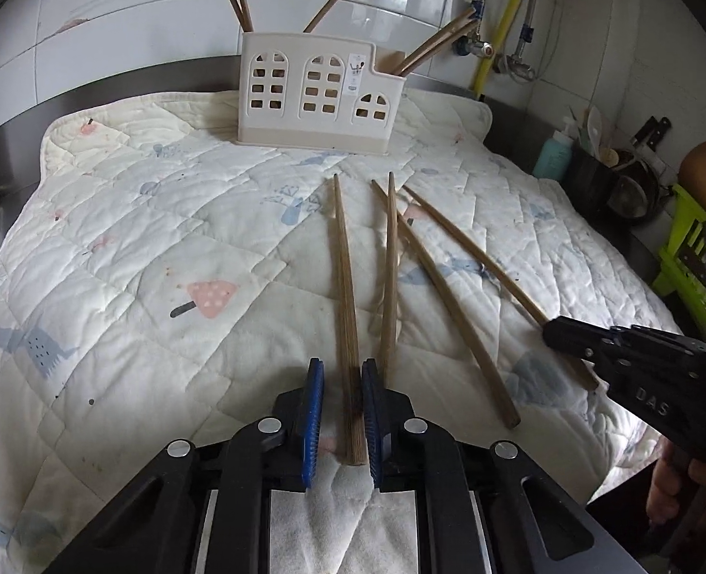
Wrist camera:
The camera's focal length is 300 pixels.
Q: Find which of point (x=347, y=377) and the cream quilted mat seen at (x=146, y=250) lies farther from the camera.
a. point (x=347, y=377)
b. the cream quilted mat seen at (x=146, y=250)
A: b
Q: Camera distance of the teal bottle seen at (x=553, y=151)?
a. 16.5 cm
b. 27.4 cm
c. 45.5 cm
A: c
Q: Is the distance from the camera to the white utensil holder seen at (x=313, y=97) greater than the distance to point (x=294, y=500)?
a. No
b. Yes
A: b
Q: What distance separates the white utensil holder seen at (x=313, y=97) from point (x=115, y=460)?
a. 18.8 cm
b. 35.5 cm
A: b
